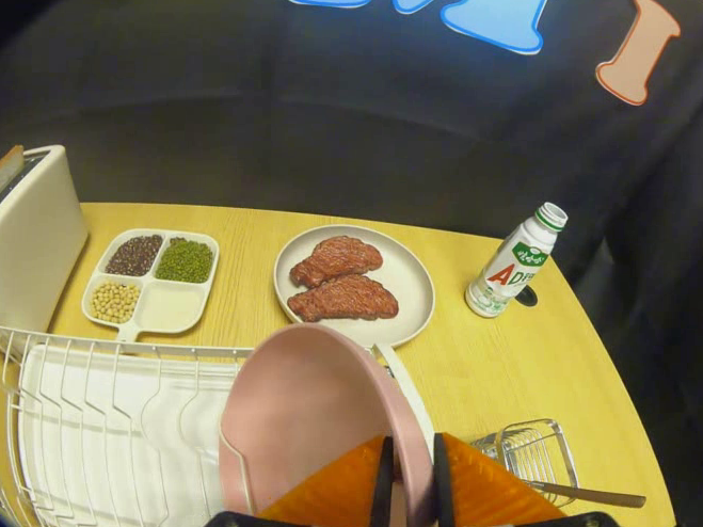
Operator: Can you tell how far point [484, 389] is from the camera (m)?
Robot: It's roughly 0.365 meters from the lens.
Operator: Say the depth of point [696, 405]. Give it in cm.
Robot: Point [696, 405] sits about 40.5 centimeters away.
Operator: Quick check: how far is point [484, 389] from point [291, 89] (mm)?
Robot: ~495 millimeters
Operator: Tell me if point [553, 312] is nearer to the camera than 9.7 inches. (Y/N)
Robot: N
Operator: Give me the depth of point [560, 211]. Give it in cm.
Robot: Depth: 35.0 centimeters.
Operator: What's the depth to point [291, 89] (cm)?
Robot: It's 39.8 centimeters away.
